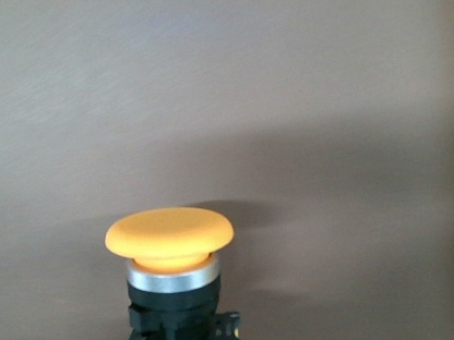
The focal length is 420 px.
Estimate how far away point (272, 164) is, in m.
0.170
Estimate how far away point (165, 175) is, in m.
0.174
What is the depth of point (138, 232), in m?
0.130
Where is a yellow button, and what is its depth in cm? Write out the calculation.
Position in the image: (170, 240)
Edges: (105, 240), (230, 240)
Size in pixels = 230 − 105 = 125 px
True size ≈ 3.9 cm
Distance = focal length × true size / size in pixels = 420 × 3.9 / 125 = 13.1 cm
